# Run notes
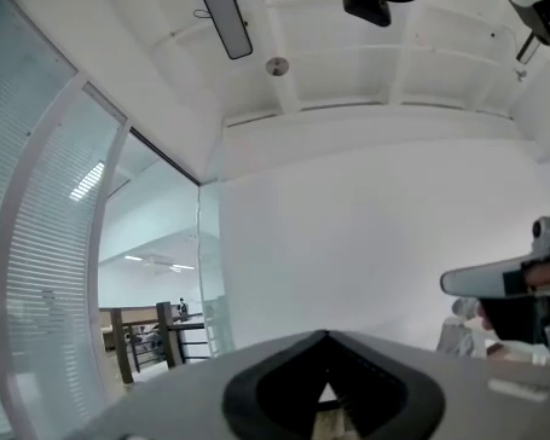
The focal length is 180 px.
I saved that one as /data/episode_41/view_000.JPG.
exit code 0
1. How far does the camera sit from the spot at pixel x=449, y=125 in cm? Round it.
170 cm
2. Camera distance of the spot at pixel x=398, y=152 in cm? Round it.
160 cm
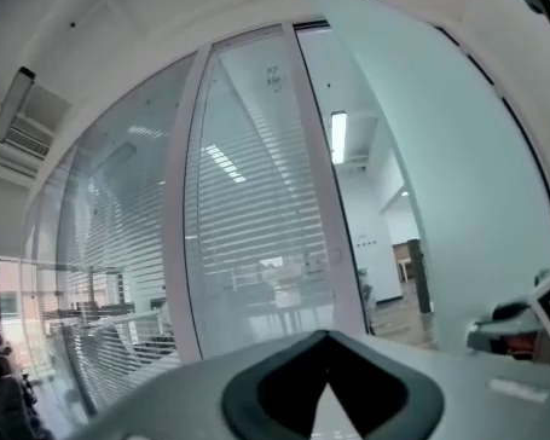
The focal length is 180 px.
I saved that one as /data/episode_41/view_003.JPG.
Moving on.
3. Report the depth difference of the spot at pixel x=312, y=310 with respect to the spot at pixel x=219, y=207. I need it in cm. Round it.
-12 cm
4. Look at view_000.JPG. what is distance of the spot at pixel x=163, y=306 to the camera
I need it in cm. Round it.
191 cm
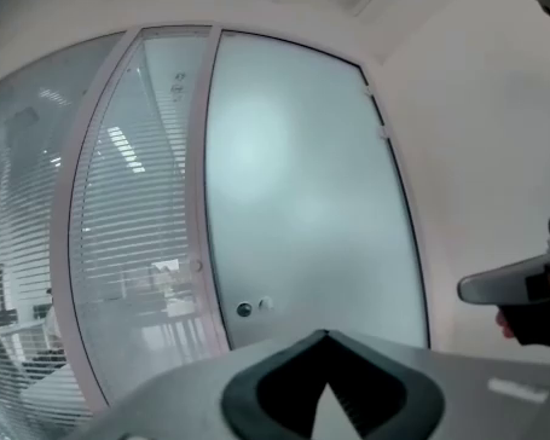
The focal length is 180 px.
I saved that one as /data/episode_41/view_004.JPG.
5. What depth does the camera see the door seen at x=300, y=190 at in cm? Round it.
59 cm
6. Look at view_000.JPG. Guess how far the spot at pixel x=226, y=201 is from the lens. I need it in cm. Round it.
193 cm
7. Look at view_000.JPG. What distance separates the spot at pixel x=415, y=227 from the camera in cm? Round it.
131 cm
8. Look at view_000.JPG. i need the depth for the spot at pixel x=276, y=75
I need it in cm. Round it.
135 cm
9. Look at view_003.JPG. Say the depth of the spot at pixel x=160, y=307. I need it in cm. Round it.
45 cm
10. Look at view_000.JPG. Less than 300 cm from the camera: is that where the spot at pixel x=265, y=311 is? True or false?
true
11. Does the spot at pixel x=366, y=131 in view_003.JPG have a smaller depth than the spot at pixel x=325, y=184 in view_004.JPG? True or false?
false
